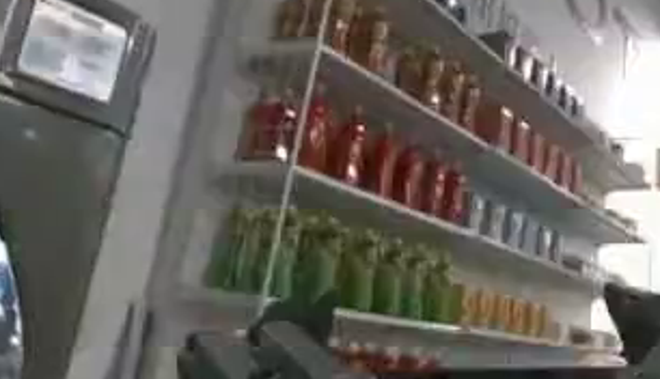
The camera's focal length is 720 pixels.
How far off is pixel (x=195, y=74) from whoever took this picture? 74.9 inches
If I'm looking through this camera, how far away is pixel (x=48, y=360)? 28.8 inches
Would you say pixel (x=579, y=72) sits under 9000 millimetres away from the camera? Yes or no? yes
